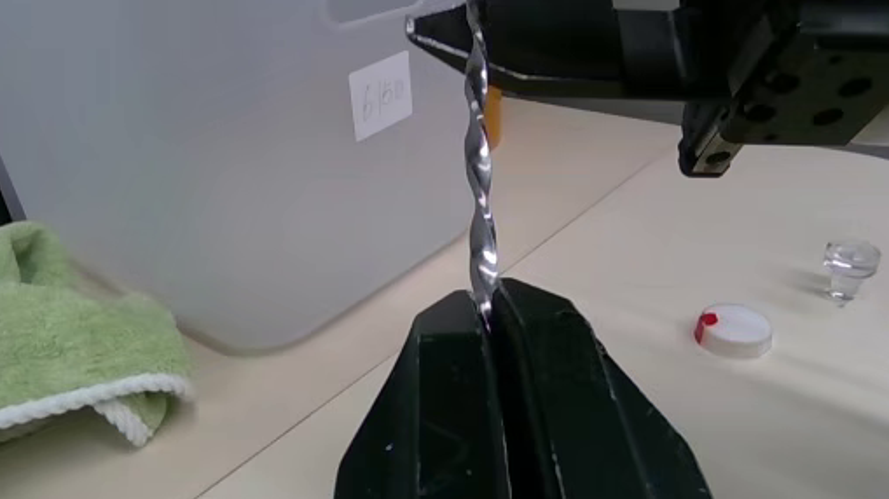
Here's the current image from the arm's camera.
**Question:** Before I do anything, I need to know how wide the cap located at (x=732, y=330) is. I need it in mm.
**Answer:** 39 millimetres

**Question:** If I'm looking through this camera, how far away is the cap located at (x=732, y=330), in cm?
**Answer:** 37.5 centimetres

